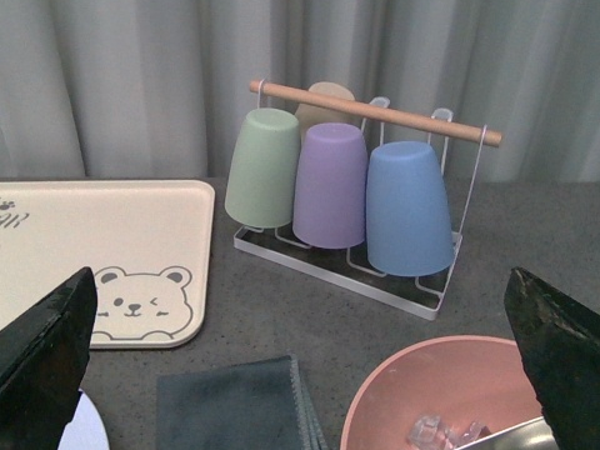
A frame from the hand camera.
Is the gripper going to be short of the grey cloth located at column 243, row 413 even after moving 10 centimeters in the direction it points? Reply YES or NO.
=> YES
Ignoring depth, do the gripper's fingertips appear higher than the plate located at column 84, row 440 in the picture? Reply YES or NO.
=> YES
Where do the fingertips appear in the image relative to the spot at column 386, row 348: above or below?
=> above
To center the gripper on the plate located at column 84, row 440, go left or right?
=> left
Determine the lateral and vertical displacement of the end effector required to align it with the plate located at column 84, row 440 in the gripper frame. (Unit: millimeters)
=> 126 left / 272 down
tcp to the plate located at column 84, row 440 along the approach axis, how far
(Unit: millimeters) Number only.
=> 130
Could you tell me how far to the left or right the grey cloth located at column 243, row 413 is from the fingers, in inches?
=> 0.6 left
